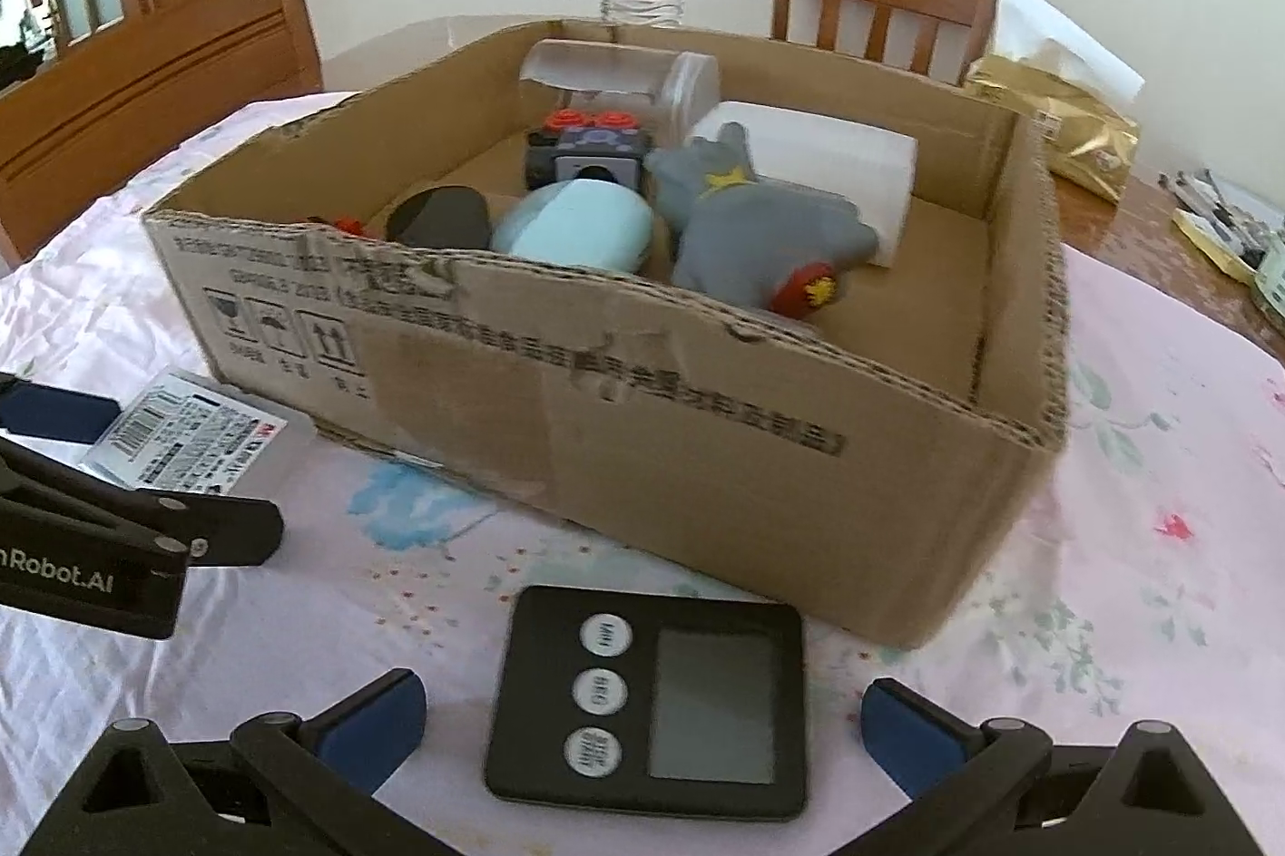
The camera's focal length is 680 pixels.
Which of the image's two halves, right or left, should you print if you want the part of the cardboard box near <847, 477> out of the print? left
Compared with the grey plush toy, does the black digital timer have more room between it and the photo's top edge? yes
If I poke the gold bag near <1088, 141> on its right side, will it slide toward the centre of the photo? yes
